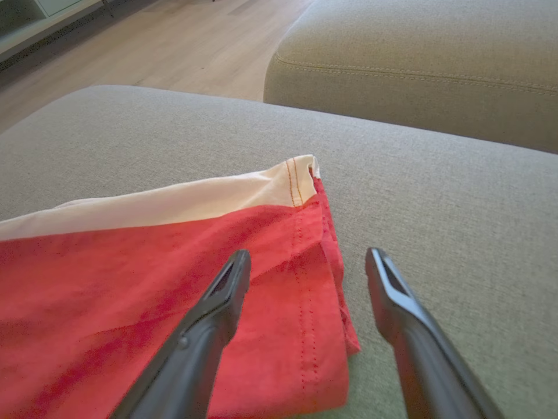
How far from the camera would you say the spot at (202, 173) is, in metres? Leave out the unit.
0.250

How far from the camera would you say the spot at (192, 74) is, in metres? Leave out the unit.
1.329

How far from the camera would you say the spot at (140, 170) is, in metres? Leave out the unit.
0.274

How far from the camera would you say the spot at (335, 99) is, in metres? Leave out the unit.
0.441

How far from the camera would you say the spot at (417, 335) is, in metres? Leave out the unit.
0.066

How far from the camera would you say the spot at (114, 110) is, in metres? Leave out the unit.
0.383

